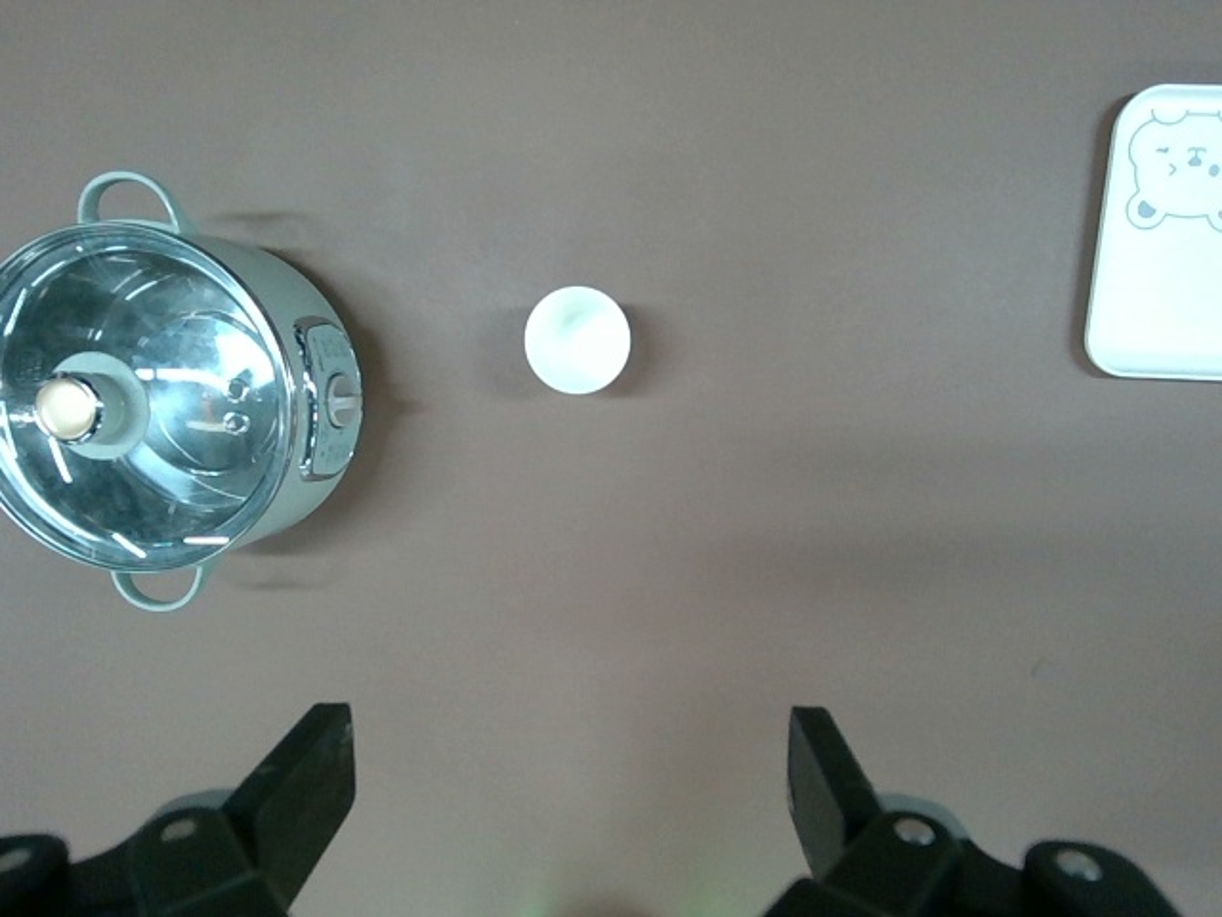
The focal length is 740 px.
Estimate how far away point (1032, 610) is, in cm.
63.2
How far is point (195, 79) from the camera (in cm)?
60.1
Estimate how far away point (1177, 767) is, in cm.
64.6
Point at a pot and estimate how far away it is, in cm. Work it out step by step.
Position in the image: (180, 377)
Endpoints: (53, 547), (253, 249)
Size in pixels = sqrt((253 - 53)**2 + (547 - 249)**2) = 359 px
Actual size ~ 26.0 cm
Distance = focal length * actual size / size in pixels = 740 * 26.0 / 359 = 53.6 cm
